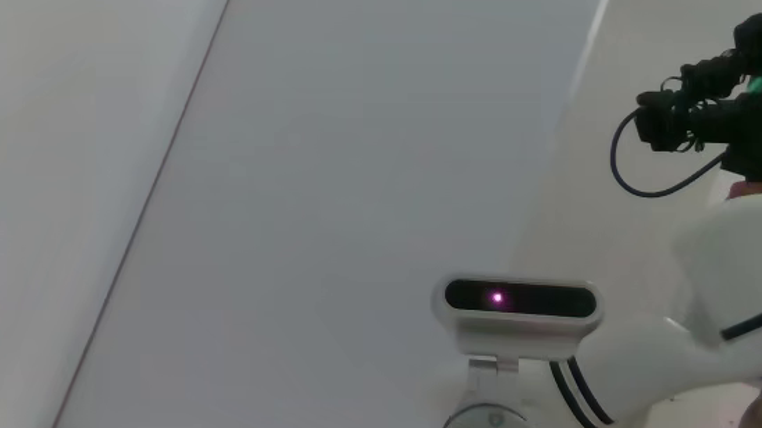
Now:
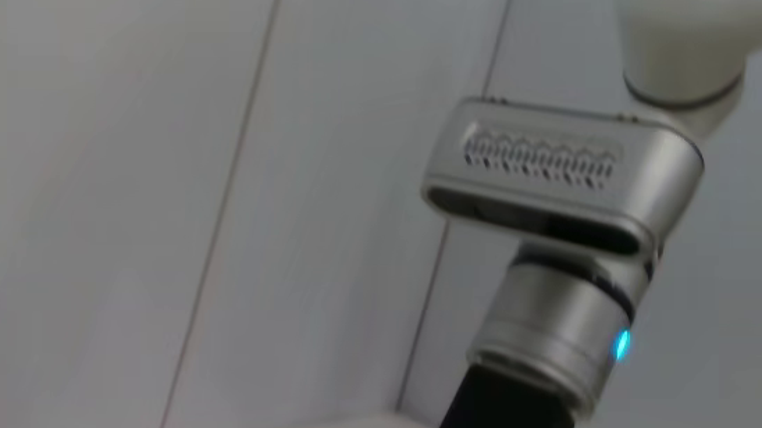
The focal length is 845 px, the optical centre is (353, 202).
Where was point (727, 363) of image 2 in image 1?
[379, 394]
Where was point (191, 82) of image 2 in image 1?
out of view
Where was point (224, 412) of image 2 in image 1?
out of view
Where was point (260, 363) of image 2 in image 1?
out of view
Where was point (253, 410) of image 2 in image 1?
out of view
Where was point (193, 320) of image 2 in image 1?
out of view
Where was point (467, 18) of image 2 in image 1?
[170, 28]
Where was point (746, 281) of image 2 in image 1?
[402, 318]
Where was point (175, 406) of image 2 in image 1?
out of view
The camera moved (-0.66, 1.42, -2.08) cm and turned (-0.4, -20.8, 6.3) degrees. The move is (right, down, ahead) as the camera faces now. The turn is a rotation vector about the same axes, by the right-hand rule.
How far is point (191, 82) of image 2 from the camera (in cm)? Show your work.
Same point in image 1: out of view, so can't triangulate
Estimated depth ≈ 56.4 cm
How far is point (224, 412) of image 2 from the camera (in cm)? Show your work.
Same point in image 1: out of view, so can't triangulate
Estimated depth ≈ 68.2 cm
